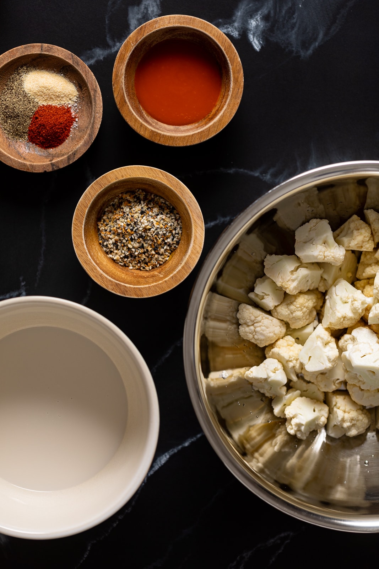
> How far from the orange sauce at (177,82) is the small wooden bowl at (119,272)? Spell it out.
fourteen centimetres
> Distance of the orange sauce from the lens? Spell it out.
forty-one centimetres
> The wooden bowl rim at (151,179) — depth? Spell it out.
thirty-nine centimetres
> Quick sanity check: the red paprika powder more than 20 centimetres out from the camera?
yes
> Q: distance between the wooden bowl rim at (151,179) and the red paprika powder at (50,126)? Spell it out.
eight centimetres
